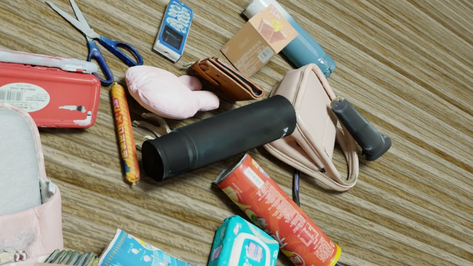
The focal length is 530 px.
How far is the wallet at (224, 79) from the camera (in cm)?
85.7
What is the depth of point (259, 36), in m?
0.936
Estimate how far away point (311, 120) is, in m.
0.921
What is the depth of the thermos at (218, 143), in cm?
78.6
